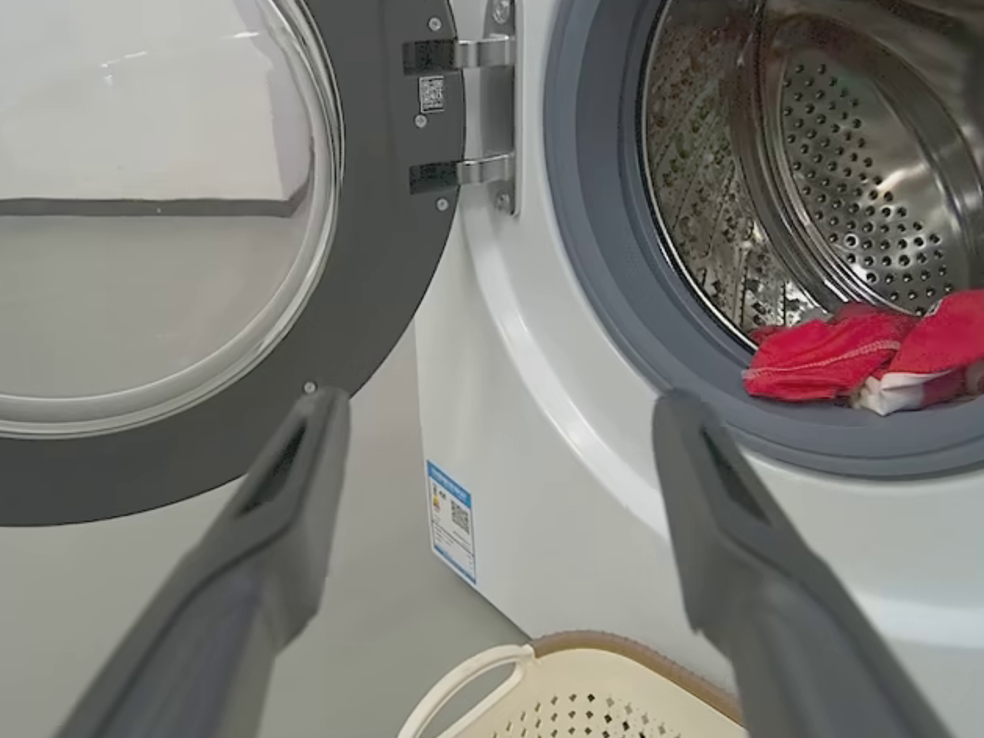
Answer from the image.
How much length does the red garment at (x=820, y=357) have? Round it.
9 cm
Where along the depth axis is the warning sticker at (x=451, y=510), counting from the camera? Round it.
71 cm
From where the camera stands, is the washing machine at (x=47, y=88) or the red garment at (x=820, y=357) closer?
The washing machine
